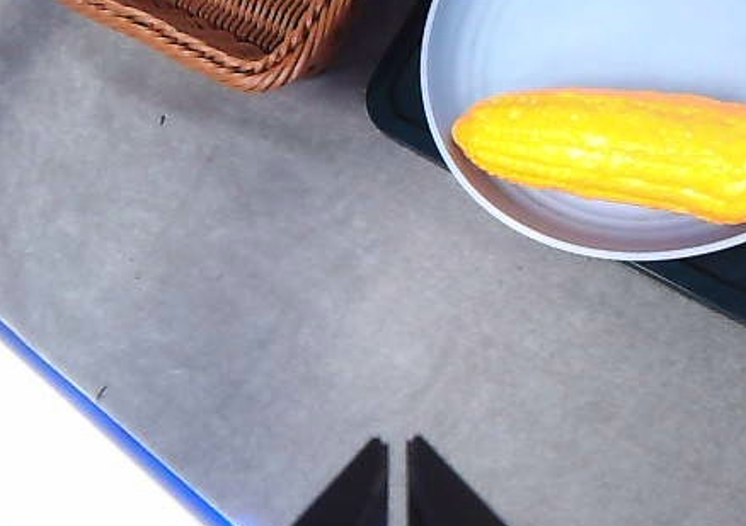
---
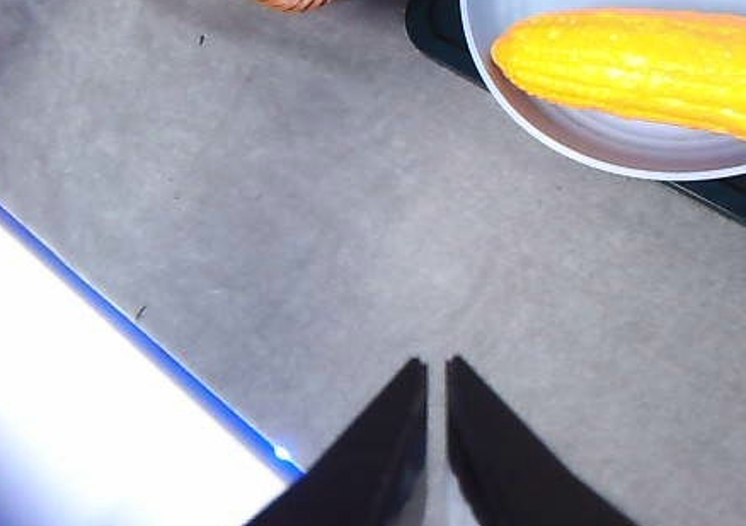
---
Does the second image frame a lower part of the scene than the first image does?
Yes.
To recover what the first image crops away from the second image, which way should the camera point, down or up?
Down.
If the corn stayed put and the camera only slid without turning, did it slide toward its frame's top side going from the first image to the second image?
No.
